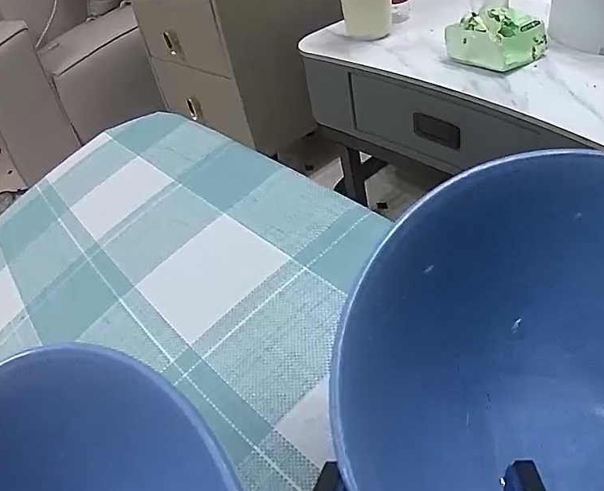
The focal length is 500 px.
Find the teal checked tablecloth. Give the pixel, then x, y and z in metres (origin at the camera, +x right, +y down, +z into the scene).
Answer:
(154, 263), at (-0.099, 0.008, 0.319)

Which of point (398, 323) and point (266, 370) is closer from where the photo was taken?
point (398, 323)

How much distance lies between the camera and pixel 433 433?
0.140 meters

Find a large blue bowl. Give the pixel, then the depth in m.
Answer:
(596, 376), 0.162 m

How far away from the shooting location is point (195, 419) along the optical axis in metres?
0.125

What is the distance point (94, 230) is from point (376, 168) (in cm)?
76.4

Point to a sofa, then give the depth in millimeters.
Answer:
(57, 46), 1386 millimeters

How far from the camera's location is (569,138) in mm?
479

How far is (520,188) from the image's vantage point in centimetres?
15.9

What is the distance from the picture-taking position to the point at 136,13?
103.2 centimetres

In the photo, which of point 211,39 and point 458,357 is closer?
point 458,357

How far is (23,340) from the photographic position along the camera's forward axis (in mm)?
308

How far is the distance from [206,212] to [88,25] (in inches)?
59.76

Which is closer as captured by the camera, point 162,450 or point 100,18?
point 162,450

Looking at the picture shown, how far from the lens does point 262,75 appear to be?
874 millimetres

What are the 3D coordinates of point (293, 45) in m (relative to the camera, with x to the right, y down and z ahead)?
(-0.034, -0.371, 0.870)

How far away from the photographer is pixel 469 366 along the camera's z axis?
0.528 feet

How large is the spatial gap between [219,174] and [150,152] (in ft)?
0.331

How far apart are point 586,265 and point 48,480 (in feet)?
0.759

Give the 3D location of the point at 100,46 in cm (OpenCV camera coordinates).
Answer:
(-57.8, -55.8, 120.6)
